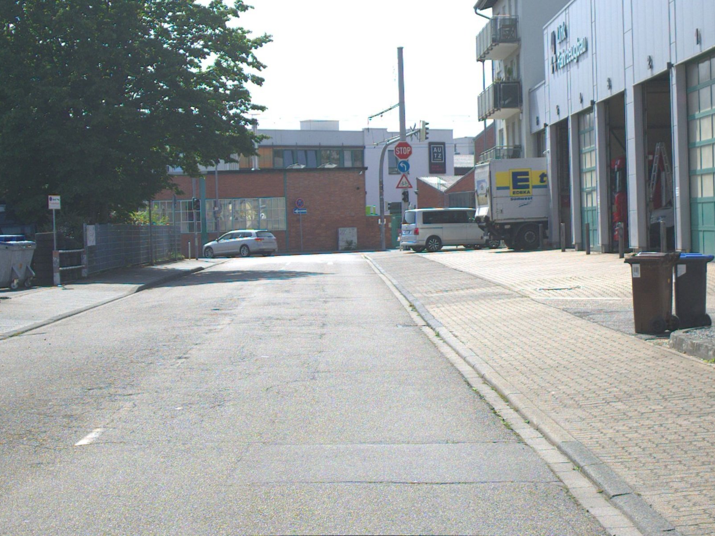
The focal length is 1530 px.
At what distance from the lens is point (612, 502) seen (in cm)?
850

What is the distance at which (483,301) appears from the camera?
2635 cm

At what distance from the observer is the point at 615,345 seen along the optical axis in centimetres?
1650

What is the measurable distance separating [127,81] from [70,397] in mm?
35532

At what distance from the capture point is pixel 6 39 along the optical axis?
48.7 meters

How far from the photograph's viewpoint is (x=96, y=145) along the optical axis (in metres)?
51.6

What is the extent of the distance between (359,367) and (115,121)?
35114 millimetres

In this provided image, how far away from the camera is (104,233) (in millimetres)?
45298

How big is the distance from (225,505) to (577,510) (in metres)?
1.93

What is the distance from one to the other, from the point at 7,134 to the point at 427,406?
4011 centimetres

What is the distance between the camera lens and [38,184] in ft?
171

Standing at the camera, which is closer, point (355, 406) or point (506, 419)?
point (506, 419)

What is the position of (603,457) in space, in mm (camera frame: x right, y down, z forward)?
(1558, 1194, 9722)

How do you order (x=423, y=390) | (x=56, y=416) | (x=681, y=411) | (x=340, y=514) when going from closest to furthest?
(x=340, y=514), (x=681, y=411), (x=56, y=416), (x=423, y=390)

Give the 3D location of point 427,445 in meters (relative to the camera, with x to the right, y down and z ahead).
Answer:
(0.48, 1.21, 10.51)

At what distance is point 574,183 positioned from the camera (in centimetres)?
5938

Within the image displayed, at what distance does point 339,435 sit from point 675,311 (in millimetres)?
7845

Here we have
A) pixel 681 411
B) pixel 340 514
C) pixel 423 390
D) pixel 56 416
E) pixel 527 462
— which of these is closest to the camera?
pixel 340 514

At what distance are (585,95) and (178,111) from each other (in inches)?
568

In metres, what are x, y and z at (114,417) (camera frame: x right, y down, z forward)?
(-1.96, 1.20, 12.33)

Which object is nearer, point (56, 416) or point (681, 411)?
point (681, 411)

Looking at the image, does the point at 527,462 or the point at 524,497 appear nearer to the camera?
the point at 524,497

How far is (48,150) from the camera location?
5199 cm
